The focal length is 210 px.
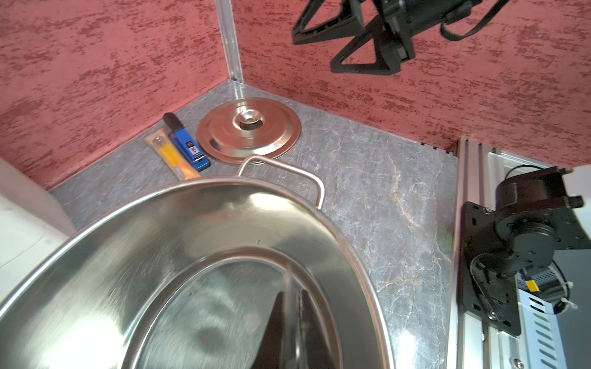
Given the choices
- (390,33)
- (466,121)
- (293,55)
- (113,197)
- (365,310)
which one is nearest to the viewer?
(365,310)

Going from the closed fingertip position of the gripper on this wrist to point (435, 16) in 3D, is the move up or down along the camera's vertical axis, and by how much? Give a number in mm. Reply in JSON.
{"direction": "up", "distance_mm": 186}

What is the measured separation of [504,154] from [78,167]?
97.9 centimetres

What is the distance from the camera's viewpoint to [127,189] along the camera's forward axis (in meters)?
0.414

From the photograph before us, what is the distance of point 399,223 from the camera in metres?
0.380

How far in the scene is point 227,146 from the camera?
48.3 cm

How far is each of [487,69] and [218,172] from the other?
598 mm

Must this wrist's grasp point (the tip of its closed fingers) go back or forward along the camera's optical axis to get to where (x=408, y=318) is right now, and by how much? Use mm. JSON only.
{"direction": "forward", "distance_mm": 193}

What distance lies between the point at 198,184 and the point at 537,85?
64.0 centimetres

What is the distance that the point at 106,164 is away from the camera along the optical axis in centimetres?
45.3

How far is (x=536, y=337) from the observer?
27.5 cm

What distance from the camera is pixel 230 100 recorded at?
621 mm

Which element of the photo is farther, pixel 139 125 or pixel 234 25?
pixel 234 25

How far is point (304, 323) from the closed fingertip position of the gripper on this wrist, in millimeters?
23

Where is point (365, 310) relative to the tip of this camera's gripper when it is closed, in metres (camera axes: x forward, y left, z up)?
(0.060, -0.054, -0.039)

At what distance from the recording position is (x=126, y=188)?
416mm

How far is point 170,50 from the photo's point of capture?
1.783 ft

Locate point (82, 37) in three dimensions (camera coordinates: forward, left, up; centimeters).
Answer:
(39.5, 40.2, 26.0)

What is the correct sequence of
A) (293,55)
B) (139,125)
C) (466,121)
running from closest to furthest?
(466,121), (139,125), (293,55)

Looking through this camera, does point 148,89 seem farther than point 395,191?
Yes

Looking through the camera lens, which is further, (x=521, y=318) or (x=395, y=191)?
(x=395, y=191)

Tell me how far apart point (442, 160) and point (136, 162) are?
694 millimetres

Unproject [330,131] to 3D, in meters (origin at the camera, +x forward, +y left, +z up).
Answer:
(0.542, -0.096, 0.126)

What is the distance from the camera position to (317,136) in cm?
52.9

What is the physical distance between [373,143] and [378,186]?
13.0 cm

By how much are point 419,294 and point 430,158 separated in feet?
1.008

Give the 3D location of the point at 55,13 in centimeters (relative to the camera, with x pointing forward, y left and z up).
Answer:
(35.7, 40.9, 27.4)
